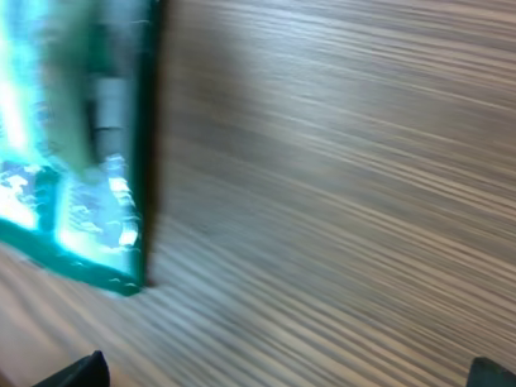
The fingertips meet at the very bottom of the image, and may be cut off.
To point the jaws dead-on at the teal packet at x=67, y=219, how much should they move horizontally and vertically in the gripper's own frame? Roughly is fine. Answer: It's 5 in left and 1 in down in the gripper's frame.
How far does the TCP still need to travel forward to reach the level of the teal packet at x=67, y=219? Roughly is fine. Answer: Still 6 in.
